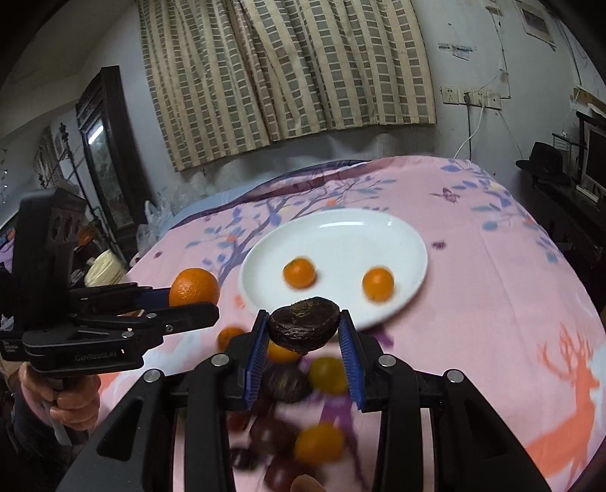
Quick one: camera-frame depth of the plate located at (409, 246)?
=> 30.9 centimeters
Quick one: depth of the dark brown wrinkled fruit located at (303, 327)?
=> 10.1 centimeters
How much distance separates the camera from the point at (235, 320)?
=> 29.6 centimeters
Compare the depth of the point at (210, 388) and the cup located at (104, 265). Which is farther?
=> the cup located at (104, 265)
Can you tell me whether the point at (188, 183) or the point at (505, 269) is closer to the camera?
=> the point at (505, 269)
